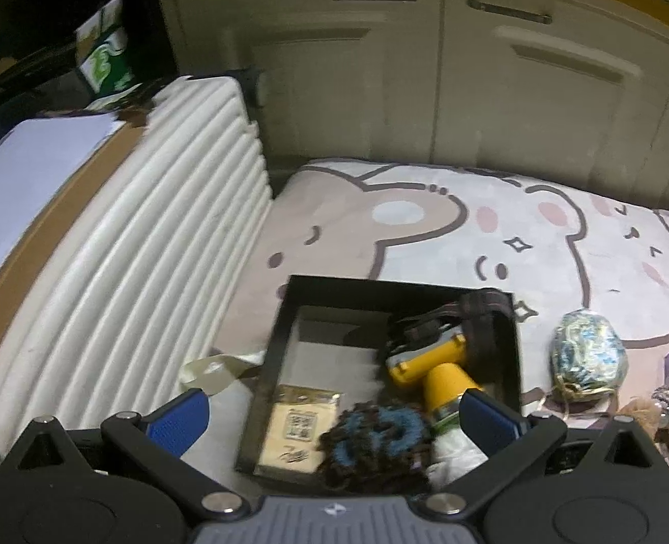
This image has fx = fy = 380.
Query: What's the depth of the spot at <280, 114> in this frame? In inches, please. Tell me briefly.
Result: In this image, the depth of the spot at <280, 114> is roughly 19.6in.
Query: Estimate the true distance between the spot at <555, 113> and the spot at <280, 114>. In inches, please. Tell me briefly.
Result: As the crow flies, the spot at <555, 113> to the spot at <280, 114> is 15.0in.
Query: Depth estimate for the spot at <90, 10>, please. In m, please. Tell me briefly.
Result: From where the picture was taken, the spot at <90, 10> is about 0.308m away.
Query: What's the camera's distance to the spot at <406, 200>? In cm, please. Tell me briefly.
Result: The depth of the spot at <406, 200> is 46.1cm.
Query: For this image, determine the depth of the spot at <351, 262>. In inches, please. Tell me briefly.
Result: Measured from the camera, the spot at <351, 262> is 16.0in away.
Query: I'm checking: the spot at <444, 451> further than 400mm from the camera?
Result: No.
